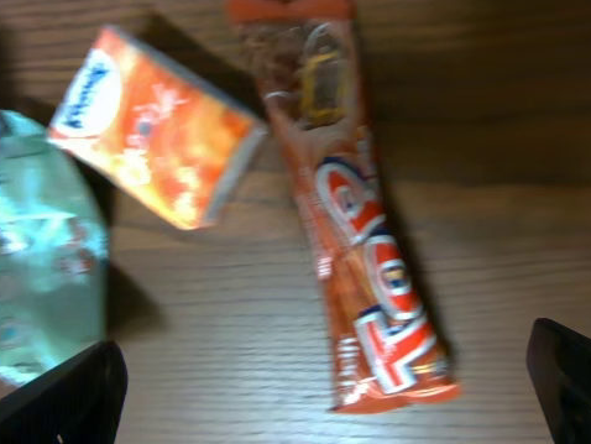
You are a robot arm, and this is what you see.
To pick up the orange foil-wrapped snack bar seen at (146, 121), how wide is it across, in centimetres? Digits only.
5
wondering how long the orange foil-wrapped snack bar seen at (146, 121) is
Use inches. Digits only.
3
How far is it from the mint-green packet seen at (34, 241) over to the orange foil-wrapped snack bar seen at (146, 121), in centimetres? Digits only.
7
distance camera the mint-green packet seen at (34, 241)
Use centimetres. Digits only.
16
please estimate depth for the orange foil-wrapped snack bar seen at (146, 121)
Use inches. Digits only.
6
